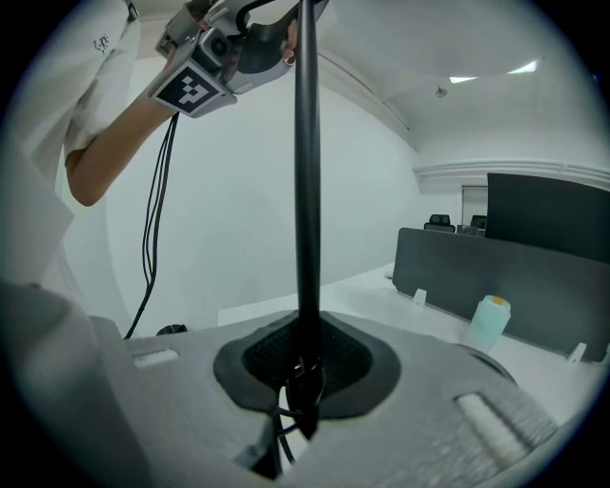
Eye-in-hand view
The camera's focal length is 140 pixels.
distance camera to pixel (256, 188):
103.3 centimetres
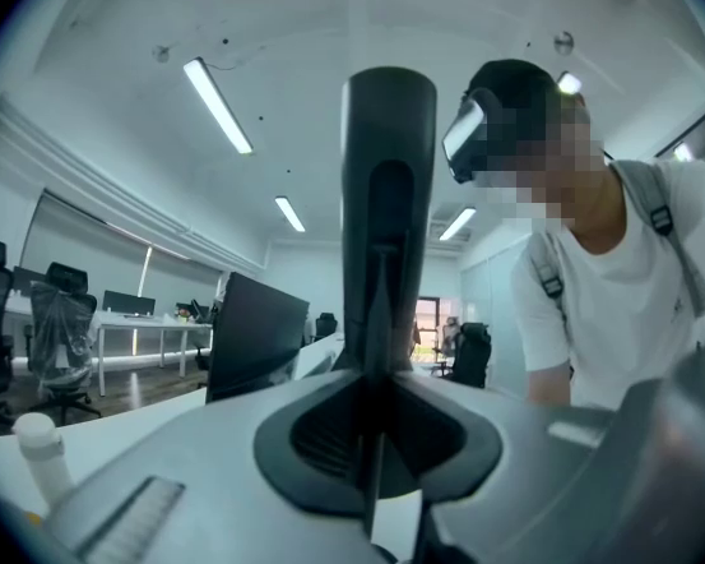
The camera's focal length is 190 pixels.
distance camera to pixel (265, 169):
296.8 centimetres
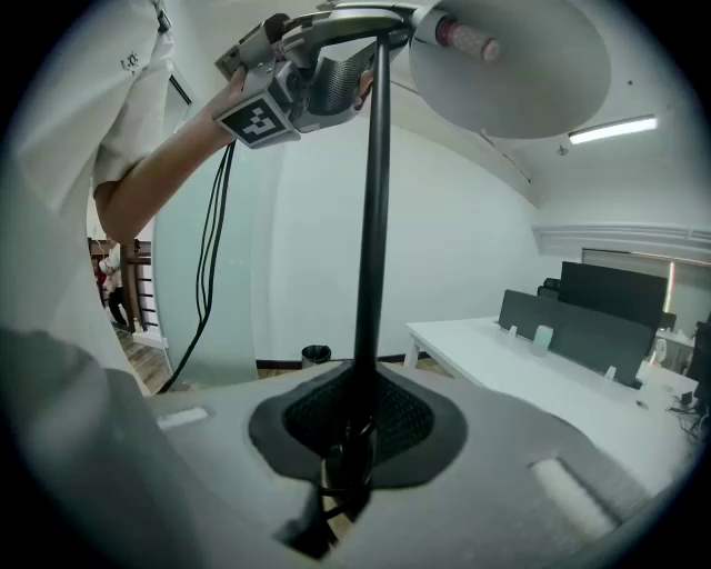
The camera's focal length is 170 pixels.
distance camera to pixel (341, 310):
152.2 centimetres
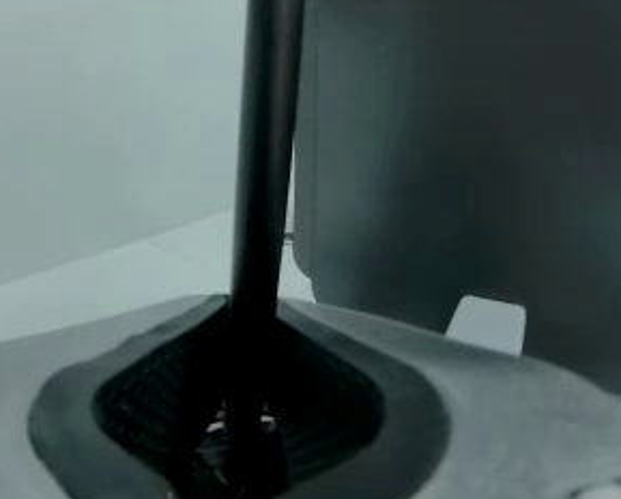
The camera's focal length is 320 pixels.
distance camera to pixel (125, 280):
24.4 centimetres
